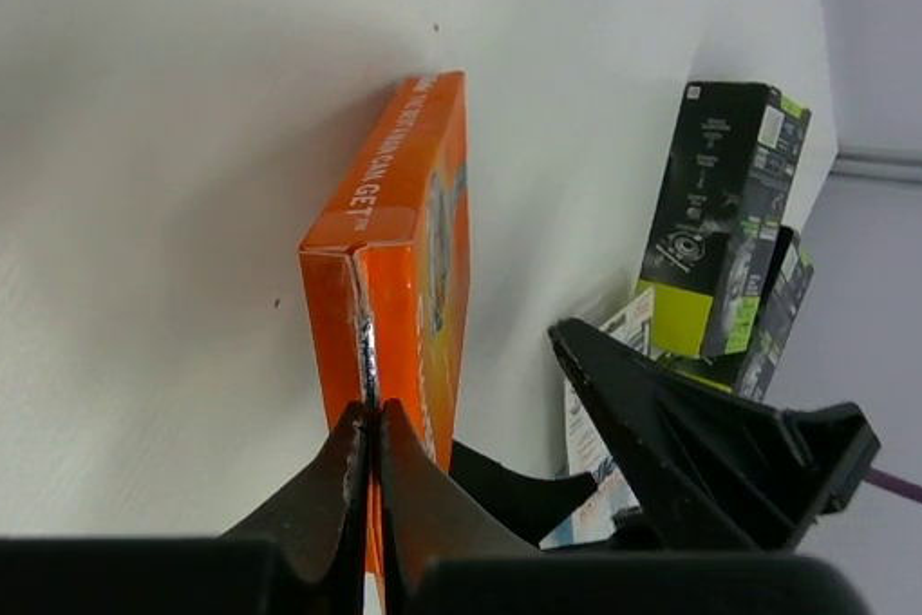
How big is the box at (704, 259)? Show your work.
Real size: about 18.0 cm
Edge pixels: (678, 354), (753, 84)
Size in the image = sqrt((753 - 678)^2 + (354 - 84)^2) = 280 px
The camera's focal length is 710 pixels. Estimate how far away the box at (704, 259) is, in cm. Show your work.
Depth = focal length * real size / size in the image = 710 * 18.0 / 280 = 45.6 cm
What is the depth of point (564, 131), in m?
0.388
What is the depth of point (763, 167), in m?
0.464
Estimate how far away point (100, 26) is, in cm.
20.8
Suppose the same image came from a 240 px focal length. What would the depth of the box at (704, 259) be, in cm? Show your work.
Depth = focal length * real size / size in the image = 240 * 18.0 / 280 = 15.4 cm
